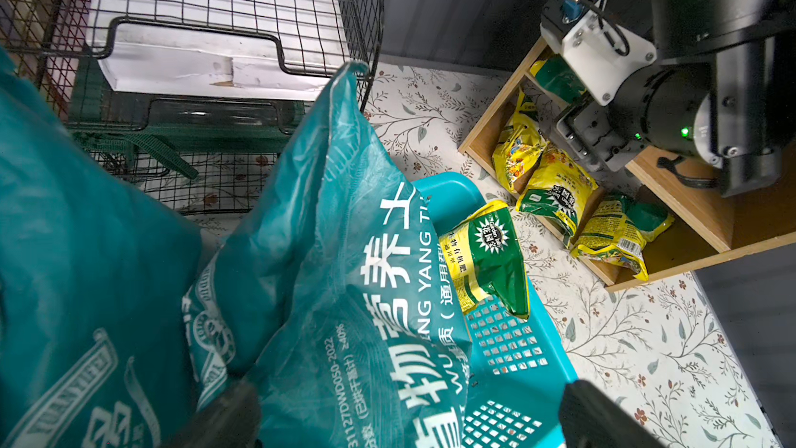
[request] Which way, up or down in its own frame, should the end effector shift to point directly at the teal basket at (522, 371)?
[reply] down
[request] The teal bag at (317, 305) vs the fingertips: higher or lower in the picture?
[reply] higher
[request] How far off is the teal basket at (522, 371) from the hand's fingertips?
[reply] 304 millimeters
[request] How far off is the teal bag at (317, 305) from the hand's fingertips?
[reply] 81 millimeters
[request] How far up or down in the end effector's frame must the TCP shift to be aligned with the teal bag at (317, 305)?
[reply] 24 millimeters down
